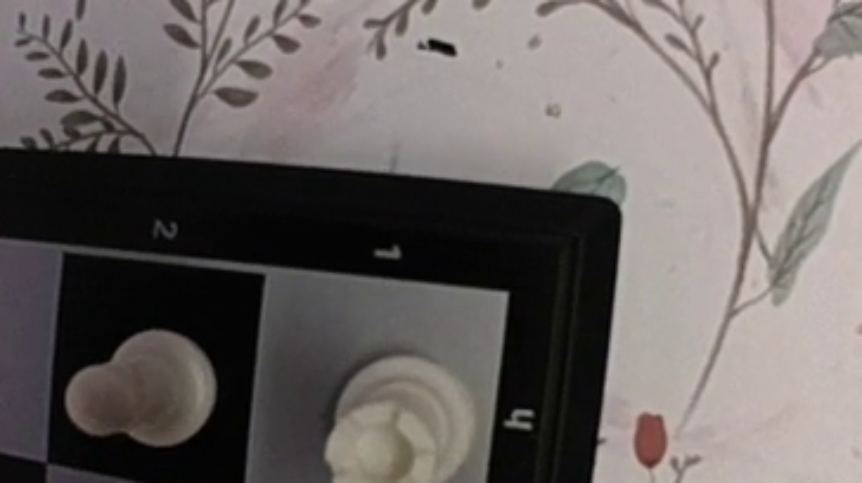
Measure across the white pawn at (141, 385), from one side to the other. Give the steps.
Real size ≈ 1.5 cm
Edge pixels: (132, 440), (152, 330)
Apparent size = √((152 − 132)² + (440 − 330)²) = 112 px
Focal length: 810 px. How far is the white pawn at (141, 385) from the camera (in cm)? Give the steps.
Depth = focal length × real size / apparent size = 810 × 1.5 / 112 = 10.8 cm
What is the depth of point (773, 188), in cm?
11.8
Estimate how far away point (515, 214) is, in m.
0.106
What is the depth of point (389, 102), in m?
0.123
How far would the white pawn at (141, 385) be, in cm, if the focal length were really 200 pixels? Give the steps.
Depth = focal length × real size / apparent size = 200 × 1.5 / 112 = 2.7 cm
